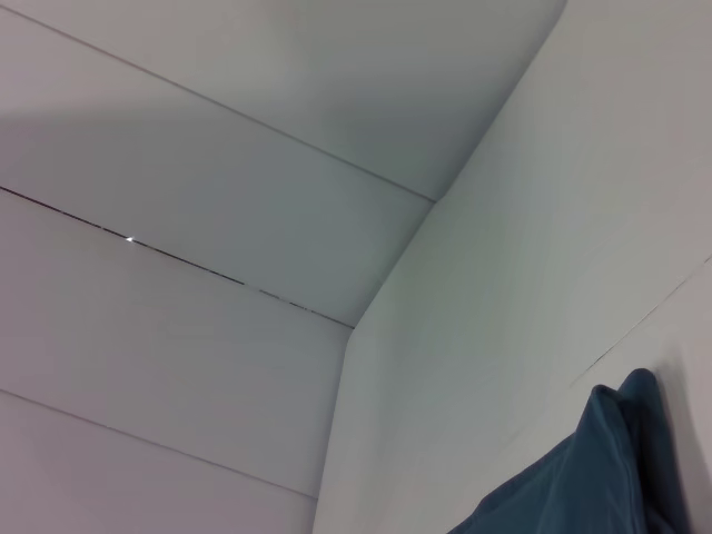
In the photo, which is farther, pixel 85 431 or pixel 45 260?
pixel 45 260

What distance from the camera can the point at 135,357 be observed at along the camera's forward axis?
3.899ft

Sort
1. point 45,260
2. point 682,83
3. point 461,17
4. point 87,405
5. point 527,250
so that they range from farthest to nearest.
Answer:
point 45,260 > point 87,405 > point 461,17 > point 527,250 > point 682,83

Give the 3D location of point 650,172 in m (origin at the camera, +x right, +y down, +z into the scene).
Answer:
(0.233, -0.078, 0.551)

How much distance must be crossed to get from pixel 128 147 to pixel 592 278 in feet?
2.959

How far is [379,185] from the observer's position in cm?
118.1

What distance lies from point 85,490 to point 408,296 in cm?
57.3

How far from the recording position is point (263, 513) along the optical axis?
3.586 ft

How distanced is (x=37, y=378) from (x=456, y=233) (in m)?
0.710

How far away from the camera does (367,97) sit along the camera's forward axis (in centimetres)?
107.4

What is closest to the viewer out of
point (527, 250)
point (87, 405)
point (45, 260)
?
point (527, 250)

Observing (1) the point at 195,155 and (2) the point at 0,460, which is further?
(1) the point at 195,155

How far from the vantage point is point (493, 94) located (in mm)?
1042

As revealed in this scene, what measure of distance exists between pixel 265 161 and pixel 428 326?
0.446m

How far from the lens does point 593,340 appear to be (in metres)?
0.530

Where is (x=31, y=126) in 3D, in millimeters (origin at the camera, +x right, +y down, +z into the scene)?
(-583, -252, 1198)

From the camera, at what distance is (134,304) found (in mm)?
1258

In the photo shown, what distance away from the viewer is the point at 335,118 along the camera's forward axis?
1.107 meters

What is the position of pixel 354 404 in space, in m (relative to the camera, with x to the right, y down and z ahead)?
(-0.015, 0.233, 1.161)

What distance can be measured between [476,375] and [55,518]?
0.664 m

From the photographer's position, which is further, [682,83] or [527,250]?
[527,250]

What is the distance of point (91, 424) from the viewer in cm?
108.5

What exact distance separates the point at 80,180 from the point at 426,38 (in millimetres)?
693
